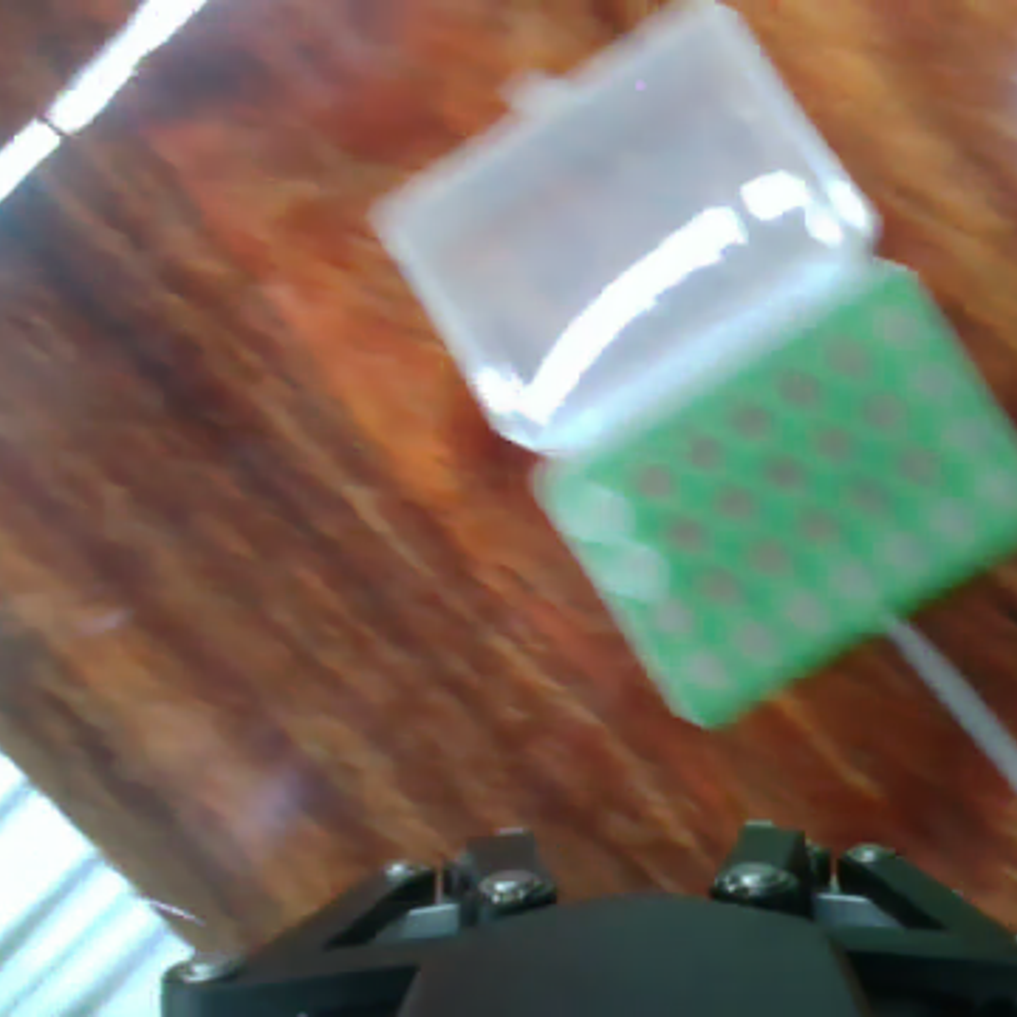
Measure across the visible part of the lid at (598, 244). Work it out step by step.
Physical size ~ 16.1 cm
Edges: (450, 343), (798, 111)
Size in the image = sqrt((798 - 450)**2 + (343 - 111)**2) = 418 px
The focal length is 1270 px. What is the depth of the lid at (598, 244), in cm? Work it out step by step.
Depth = focal length * physical size / size in the image = 1270 * 16.1 / 418 = 48.9 cm
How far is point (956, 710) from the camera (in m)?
0.51
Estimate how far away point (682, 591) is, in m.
0.37
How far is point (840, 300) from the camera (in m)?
0.36
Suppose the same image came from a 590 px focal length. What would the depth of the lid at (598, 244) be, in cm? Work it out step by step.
Depth = focal length * physical size / size in the image = 590 * 16.1 / 418 = 22.7 cm
